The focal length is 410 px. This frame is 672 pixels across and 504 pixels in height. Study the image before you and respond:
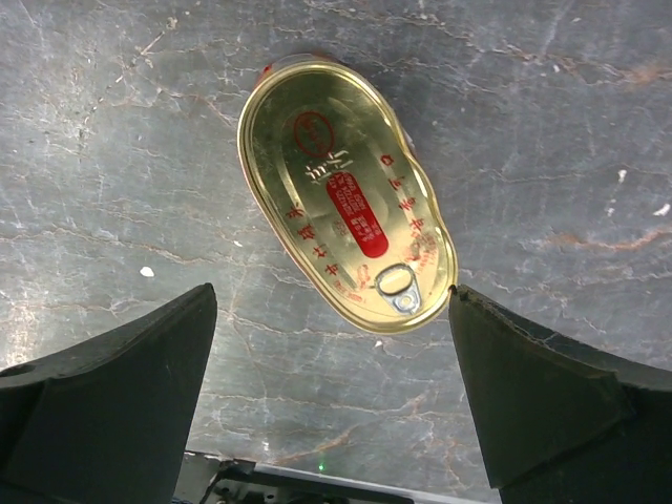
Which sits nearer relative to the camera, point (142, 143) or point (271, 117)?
point (271, 117)

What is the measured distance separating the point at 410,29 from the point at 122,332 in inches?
6.90

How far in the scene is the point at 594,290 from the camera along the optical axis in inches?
11.51

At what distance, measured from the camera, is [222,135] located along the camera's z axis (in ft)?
0.661

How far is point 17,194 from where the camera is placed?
0.663 ft

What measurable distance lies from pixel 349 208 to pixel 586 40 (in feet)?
0.484

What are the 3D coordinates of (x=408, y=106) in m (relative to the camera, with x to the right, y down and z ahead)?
(0.037, -0.074, 0.207)

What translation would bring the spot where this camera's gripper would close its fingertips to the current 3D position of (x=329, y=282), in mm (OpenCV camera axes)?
(-2, -2, 58)

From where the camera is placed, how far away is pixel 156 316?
0.112 meters

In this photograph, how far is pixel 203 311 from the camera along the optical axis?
0.449ft

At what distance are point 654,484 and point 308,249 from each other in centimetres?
15.3

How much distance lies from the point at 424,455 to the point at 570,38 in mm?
335

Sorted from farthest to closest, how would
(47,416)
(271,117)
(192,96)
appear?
(192,96) → (271,117) → (47,416)

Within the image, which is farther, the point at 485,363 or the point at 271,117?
the point at 271,117

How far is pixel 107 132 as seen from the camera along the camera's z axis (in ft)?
0.634

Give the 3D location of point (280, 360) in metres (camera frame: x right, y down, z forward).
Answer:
(-0.038, 0.074, 0.284)

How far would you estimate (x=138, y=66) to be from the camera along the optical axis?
0.181 meters

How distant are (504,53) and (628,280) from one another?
197mm

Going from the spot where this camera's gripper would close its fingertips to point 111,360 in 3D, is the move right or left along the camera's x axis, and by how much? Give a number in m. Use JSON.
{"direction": "left", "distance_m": 0.044}

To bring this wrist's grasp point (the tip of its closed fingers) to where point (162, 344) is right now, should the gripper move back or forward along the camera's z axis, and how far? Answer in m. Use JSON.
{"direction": "back", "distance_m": 0.045}

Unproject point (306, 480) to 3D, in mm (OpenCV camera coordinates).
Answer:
(-26, 201, 360)

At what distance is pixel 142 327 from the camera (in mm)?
104

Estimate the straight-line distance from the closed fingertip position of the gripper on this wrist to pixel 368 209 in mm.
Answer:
58

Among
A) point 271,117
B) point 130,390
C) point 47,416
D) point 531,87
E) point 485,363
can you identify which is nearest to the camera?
point 47,416

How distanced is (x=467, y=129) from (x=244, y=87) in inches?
4.61

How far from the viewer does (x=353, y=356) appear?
29.2cm

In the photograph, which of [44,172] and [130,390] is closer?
[130,390]
